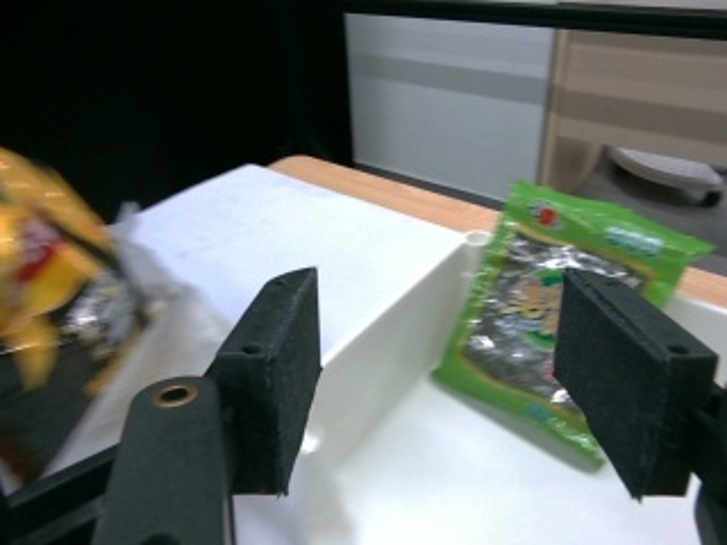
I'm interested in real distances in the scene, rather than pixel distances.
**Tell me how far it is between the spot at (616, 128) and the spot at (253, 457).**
146.0 cm

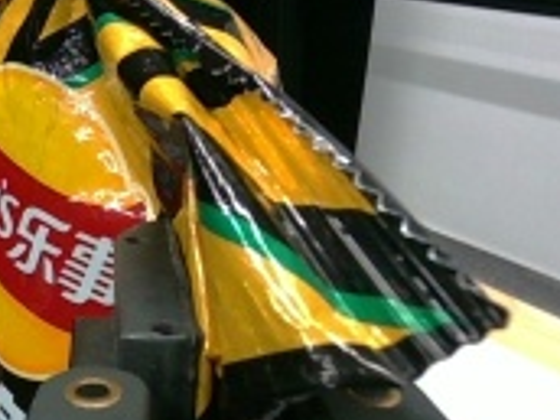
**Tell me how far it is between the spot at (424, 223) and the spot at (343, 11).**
55.1 cm

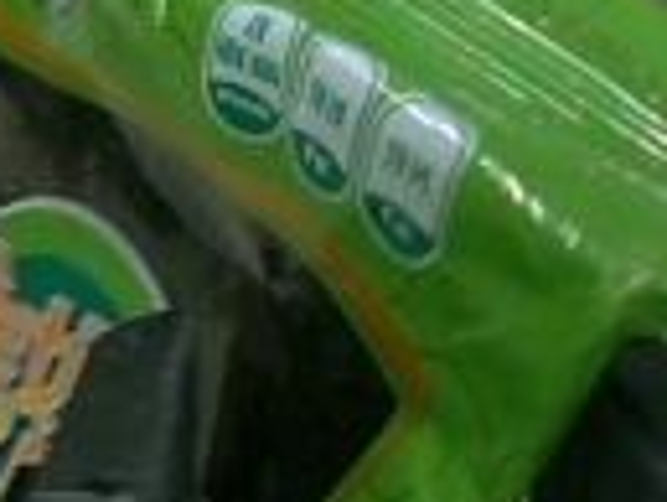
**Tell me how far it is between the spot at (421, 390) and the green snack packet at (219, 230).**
2.4 cm

